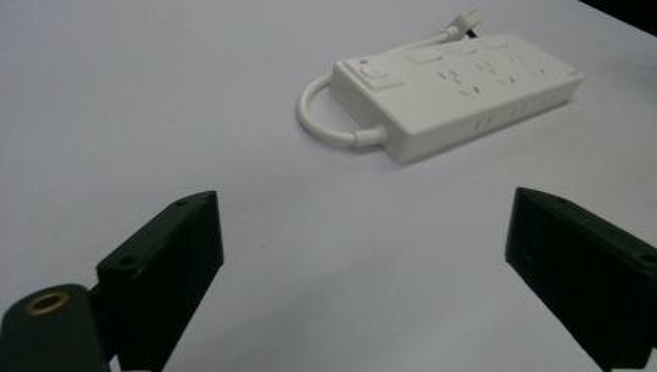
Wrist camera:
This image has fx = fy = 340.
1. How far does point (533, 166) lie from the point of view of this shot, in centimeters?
23.3 cm
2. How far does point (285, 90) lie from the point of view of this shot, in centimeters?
25.0 cm
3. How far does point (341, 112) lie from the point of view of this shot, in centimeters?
24.1 cm
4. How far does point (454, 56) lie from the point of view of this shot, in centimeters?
27.4 cm
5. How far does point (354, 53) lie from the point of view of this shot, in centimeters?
30.3 cm
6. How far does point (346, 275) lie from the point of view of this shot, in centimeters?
15.7 cm
